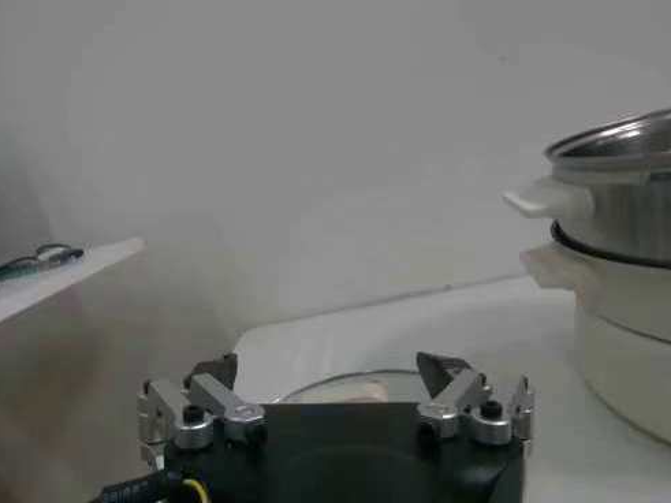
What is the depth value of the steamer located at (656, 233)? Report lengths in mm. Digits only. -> 292
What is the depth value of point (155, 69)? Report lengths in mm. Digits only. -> 695
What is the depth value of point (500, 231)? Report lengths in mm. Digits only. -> 711
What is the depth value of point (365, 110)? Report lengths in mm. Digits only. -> 683
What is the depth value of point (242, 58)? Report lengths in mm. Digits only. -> 680
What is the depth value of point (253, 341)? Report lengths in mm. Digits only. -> 710
